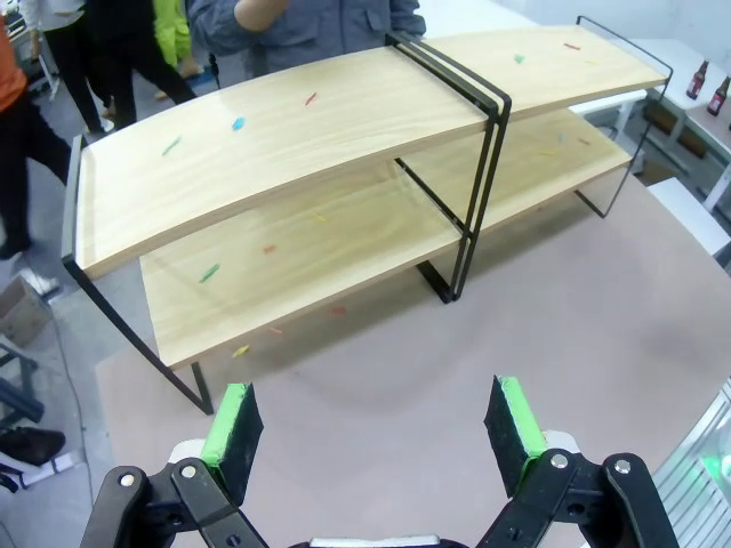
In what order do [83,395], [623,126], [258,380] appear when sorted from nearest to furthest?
[258,380] < [83,395] < [623,126]

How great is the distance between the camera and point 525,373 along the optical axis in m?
0.579

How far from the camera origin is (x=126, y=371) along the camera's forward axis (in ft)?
1.913

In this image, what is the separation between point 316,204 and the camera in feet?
1.831

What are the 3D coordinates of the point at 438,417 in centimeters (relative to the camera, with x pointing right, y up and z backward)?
(10.0, -19.0, -54.7)

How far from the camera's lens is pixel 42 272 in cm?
167.3

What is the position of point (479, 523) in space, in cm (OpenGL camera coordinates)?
(14.8, -31.6, -46.1)

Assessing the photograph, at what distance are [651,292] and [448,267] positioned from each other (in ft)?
1.326

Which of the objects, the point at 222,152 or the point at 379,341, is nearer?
the point at 222,152

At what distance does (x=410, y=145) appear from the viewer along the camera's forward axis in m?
0.355

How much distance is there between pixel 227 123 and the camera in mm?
375

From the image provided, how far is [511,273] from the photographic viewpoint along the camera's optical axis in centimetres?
68.1

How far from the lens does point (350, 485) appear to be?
495 millimetres

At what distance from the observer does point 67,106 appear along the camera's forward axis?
8.741 ft

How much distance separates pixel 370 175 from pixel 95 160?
375 mm

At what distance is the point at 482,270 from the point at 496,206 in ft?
0.531

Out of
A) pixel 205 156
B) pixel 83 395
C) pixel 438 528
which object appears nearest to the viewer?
pixel 205 156

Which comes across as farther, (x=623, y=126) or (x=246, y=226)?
(x=623, y=126)

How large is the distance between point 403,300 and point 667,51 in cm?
229.3

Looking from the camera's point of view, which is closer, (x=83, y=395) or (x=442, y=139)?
(x=442, y=139)

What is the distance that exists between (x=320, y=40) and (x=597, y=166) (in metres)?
0.587

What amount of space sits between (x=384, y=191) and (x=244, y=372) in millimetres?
333

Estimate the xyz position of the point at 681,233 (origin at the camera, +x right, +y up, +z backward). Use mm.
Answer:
(710, 105, -737)
